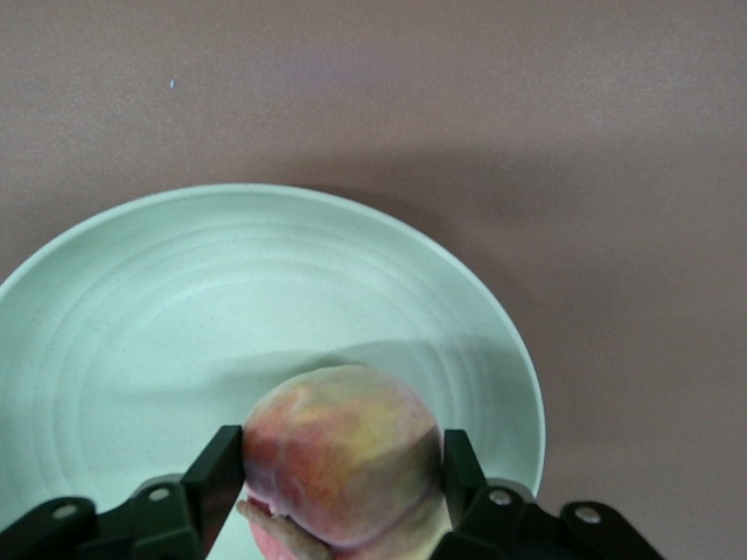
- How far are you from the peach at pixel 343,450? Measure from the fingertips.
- Distance is 1.2 inches.
